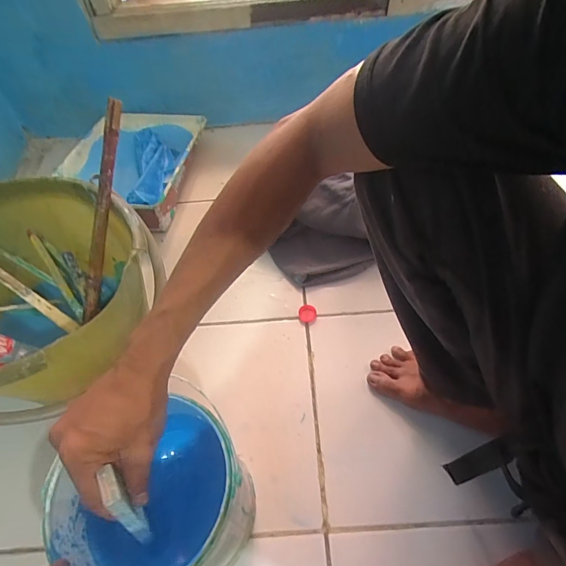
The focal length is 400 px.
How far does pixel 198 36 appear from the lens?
0.85 meters

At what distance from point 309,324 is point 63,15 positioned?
2.559 feet

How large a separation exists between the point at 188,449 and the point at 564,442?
41.0cm

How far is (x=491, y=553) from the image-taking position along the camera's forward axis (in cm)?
47.1

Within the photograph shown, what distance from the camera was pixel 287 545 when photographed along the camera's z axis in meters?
0.49

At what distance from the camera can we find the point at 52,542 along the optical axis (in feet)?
1.18

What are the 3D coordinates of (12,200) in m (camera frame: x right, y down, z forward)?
(-0.384, -0.117, 0.562)

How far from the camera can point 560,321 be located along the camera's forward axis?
272 millimetres

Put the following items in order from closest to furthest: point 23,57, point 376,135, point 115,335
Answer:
point 376,135 → point 115,335 → point 23,57

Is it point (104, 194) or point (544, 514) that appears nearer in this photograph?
point (544, 514)

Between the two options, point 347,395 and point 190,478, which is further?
point 347,395

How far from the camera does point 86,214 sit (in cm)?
59.4

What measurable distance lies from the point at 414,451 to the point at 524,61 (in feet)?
1.52

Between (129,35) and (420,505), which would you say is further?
(129,35)

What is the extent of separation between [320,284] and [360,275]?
0.07 metres

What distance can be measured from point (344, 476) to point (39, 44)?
1.01 m

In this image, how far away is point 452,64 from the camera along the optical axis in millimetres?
249

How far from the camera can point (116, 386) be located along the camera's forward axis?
324mm

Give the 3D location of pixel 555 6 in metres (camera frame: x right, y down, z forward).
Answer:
(0.142, -0.144, 0.206)

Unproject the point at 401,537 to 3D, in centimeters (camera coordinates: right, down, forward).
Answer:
(14.6, 31.3, 48.7)

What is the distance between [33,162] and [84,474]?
0.89 m

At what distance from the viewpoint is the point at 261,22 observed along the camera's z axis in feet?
2.83

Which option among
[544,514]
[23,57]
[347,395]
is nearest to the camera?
[544,514]
